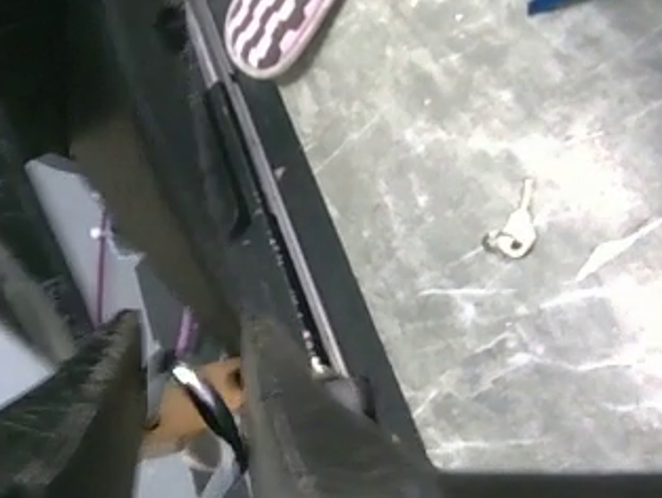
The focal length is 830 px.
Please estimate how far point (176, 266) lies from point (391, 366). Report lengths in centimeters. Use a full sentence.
Point (391, 366) lies at a distance from point (176, 266) of about 25.1 centimetres.
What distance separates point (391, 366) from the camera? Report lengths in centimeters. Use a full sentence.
The camera sees point (391, 366) at a depth of 41.5 centimetres.
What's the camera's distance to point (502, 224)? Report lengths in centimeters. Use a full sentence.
Measured from the camera, point (502, 224) is 38.3 centimetres away.
